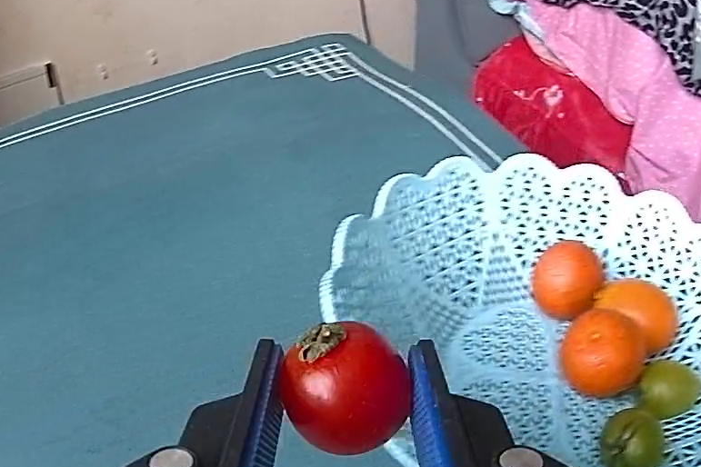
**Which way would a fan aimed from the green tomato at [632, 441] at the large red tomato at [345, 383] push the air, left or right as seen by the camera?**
left

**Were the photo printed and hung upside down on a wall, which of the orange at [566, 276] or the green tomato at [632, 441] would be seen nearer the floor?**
the orange

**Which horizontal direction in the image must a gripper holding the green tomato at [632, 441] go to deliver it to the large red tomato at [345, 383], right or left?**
left

